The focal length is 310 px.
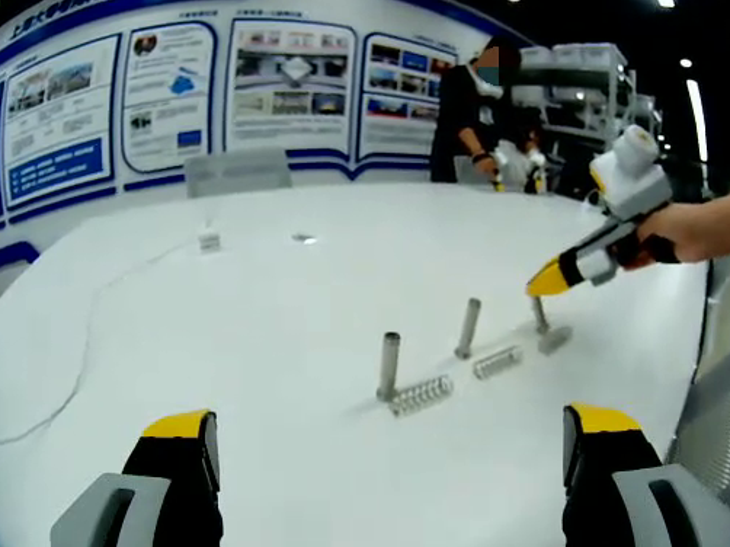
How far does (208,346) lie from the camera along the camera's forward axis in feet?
0.875

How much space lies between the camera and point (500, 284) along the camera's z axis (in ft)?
1.350

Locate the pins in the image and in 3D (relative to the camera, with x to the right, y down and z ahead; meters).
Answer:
[388, 365], at (0.016, 0.065, 0.209)

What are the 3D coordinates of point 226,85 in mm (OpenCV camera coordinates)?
(-959, -1254, 1644)

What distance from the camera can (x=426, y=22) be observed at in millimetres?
1989

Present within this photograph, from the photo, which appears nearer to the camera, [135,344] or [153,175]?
[135,344]

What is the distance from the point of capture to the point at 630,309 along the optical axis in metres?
0.339

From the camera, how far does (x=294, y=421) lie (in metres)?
0.201

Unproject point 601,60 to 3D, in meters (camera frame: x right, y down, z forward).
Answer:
(1.732, -1.604, 1.363)

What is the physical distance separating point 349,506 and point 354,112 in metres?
2.411

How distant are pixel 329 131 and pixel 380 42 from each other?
0.866m

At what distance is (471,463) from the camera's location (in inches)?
6.57

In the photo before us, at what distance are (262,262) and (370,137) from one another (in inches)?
83.36

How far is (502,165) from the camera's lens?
1.297 meters

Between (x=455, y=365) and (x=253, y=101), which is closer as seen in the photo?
(x=455, y=365)

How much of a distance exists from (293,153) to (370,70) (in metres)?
0.894

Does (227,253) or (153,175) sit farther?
(153,175)

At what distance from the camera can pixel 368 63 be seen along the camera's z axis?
1.989 metres
